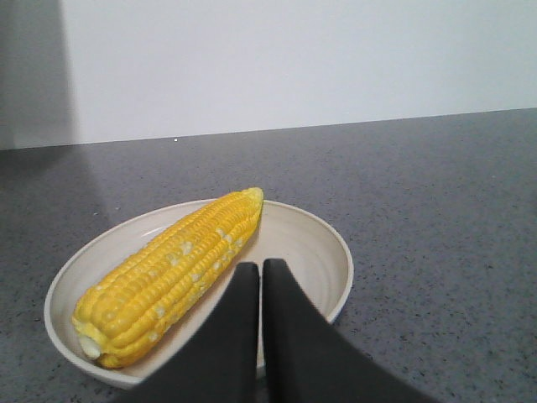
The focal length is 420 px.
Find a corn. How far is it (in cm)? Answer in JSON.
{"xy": [122, 316], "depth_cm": 21.7}
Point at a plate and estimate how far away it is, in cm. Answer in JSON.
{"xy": [291, 234], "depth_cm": 32.4}
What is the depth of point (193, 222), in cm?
29.0
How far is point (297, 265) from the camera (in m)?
0.295
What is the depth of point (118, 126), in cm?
66.2
